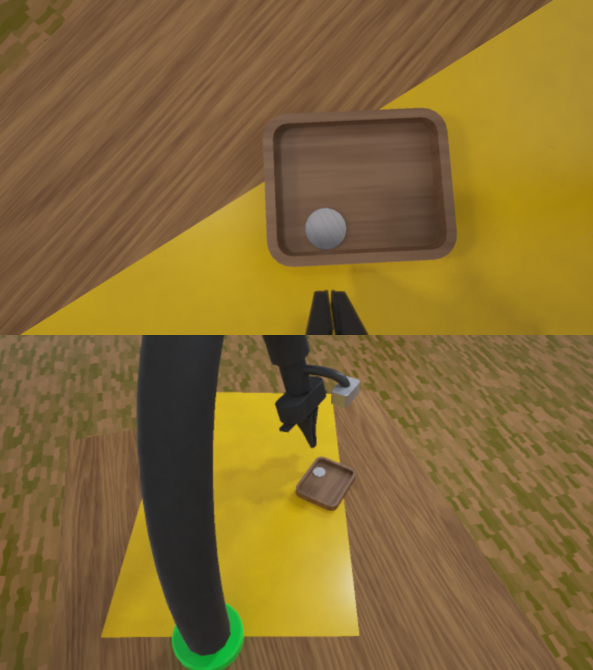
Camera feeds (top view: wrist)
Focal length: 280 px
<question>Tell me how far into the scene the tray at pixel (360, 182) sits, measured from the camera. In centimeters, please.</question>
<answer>I'd say 15.5 cm.</answer>
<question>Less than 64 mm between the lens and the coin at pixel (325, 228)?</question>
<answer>No</answer>
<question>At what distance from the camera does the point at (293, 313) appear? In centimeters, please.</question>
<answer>Somewhere near 15.2 cm.</answer>
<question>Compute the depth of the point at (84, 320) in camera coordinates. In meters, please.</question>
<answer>Maybe 0.151 m.</answer>
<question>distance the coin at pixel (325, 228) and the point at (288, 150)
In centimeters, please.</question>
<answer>Approximately 4.7 cm.</answer>
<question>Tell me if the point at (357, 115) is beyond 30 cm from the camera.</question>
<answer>No</answer>
